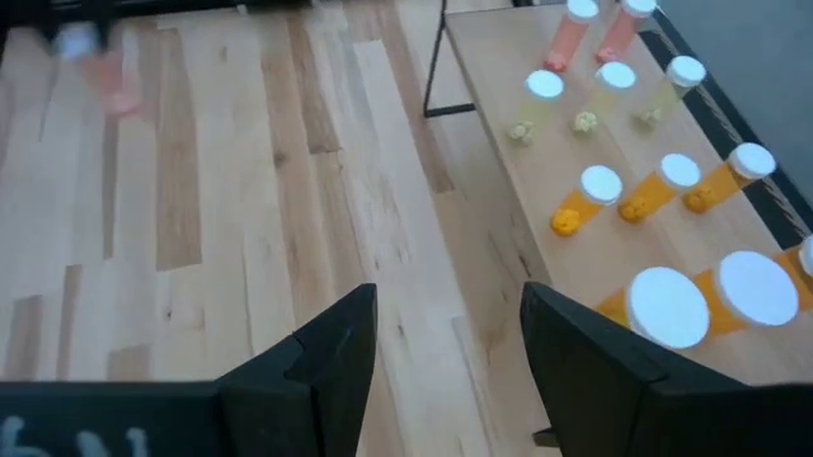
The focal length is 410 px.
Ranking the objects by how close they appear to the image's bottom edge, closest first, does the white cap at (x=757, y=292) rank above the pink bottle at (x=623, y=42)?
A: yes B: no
A: yes
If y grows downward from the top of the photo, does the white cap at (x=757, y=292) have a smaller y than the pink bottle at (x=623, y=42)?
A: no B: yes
A: no
